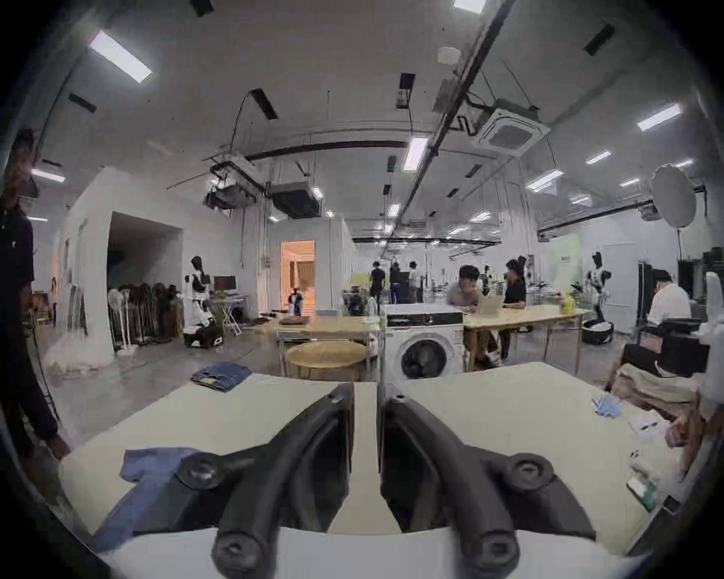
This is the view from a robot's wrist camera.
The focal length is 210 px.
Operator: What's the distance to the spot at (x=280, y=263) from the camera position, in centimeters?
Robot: 628.8 centimeters
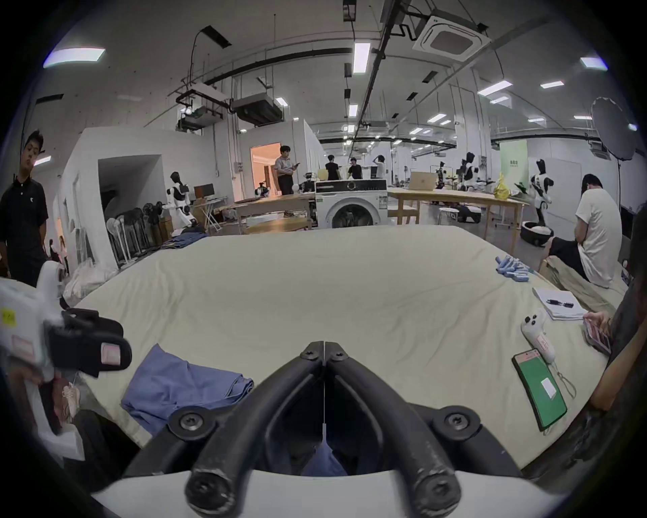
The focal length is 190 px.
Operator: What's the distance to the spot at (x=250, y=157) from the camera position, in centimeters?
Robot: 569.6 centimeters
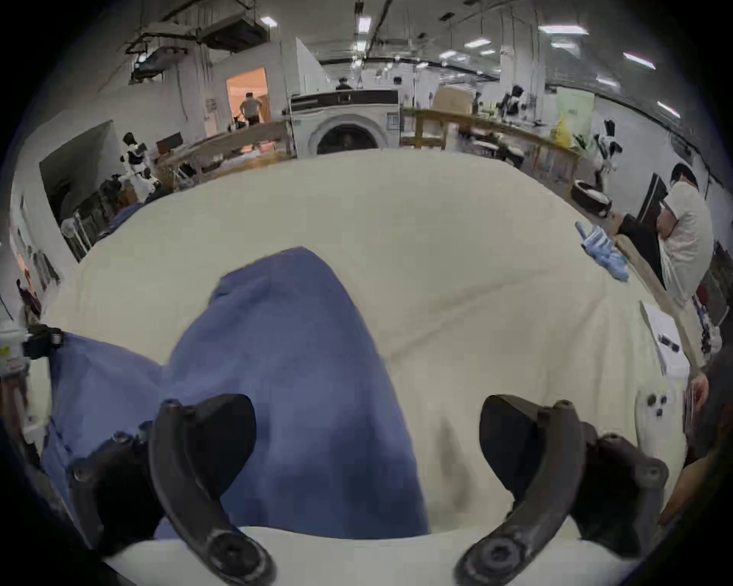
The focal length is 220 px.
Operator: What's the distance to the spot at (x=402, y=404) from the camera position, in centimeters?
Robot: 13.4 centimeters
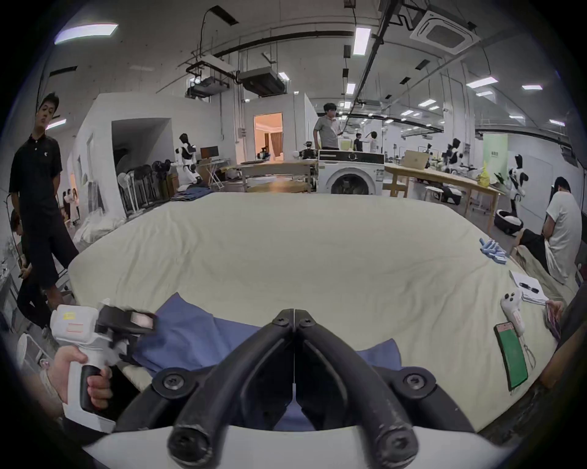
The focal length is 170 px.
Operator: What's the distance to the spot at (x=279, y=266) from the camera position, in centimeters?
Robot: 41.1 centimeters
